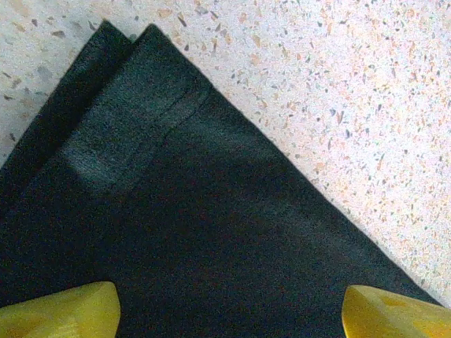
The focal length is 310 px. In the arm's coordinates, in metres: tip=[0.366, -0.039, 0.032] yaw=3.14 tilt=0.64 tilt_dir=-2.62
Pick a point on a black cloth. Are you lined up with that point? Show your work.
Black cloth: at (160, 196)
Where the gripper would land, going straight down: (198, 275)
Gap right in the image ≈ -0.012 m
Gap up in the image ≈ 0.030 m
Image right, in the arm's axes = (cos(yaw), sin(yaw)) = (cos(3.14), sin(3.14)) = (-1.000, 0.002)
Image up, in the arm's axes = (-sin(yaw), cos(yaw)) = (-0.002, -1.000)
Move = gap right × image right + gap up × image up = -0.012 × (-1.000, 0.002) + 0.030 × (-0.002, -1.000) = (0.012, -0.030) m
Target = tip + move = (0.366, -0.039) + (0.012, -0.030) = (0.378, -0.069) m
Distance to move = √(0.012² + (-0.030)²) = 0.032 m
Lined up (within 0.02 m)? 0.032 ≥ 0.02, so no
